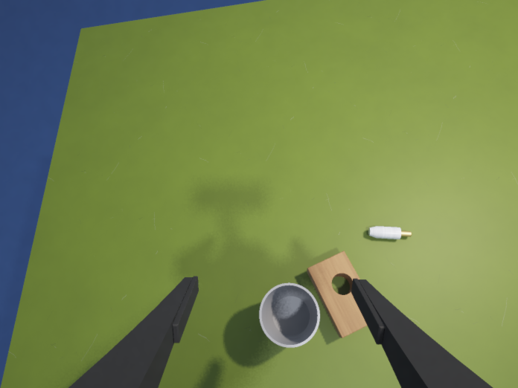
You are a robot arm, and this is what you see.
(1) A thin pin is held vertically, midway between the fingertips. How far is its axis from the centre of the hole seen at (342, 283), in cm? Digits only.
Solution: 5.2
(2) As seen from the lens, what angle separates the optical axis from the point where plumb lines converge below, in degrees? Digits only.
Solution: 24
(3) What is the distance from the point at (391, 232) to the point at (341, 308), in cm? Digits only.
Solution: 8.8
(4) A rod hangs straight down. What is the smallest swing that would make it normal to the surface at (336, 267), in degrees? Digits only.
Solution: 0
